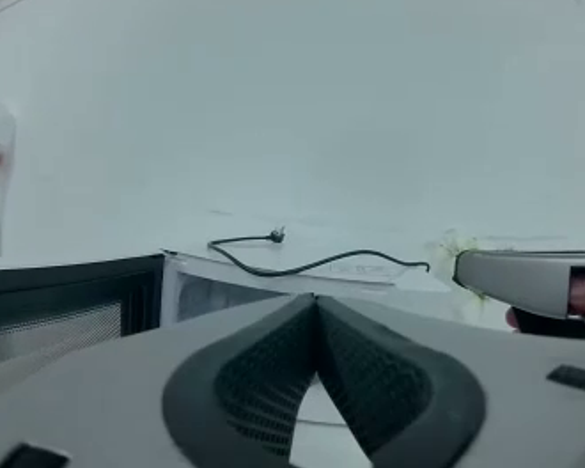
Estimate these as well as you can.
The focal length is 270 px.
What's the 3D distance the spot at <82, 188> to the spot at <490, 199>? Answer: 134.2 cm
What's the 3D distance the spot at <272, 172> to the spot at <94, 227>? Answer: 67.4 cm
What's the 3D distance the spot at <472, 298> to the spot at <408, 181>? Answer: 32.8 cm
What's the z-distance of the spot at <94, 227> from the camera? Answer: 86.0 cm
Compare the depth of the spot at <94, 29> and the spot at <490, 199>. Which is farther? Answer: The spot at <94, 29>
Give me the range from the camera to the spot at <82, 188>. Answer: 86.8 cm
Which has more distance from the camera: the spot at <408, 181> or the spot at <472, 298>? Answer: The spot at <408, 181>
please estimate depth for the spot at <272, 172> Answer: 72.4 cm
